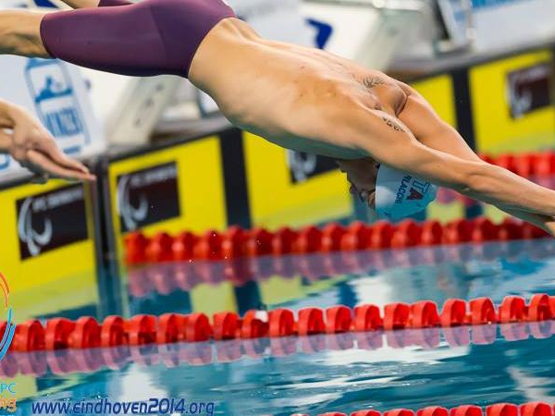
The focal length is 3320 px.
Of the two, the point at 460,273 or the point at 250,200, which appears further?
the point at 250,200

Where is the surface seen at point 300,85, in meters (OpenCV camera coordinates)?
(0.08, -0.43, 11.52)

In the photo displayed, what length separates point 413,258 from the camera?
1926cm

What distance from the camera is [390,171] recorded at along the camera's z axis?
11577 millimetres

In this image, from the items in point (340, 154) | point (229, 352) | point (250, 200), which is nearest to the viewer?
point (340, 154)

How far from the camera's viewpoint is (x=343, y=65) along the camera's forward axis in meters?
11.9

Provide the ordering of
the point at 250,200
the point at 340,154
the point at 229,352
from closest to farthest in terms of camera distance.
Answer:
1. the point at 340,154
2. the point at 229,352
3. the point at 250,200

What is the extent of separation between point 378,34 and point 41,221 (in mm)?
6852

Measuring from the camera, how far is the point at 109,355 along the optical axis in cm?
1527

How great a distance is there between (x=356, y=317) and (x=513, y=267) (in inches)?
107

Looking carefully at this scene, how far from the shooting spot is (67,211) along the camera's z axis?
66.4 feet

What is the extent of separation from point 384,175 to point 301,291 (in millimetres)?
6234

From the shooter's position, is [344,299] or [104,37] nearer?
[104,37]

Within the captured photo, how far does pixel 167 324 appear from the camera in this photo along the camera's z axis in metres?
15.8

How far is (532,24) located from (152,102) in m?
8.96

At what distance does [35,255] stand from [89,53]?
26.0 ft

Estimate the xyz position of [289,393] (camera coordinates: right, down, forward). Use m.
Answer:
(0.05, 0.73, 12.99)

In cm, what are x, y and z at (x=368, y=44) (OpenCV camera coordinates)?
(72, -128, 2605)

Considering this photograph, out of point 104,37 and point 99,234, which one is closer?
point 104,37

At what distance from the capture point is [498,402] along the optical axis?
12.1 metres

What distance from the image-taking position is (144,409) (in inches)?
502

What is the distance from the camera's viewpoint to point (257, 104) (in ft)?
37.8

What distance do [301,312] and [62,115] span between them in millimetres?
5254
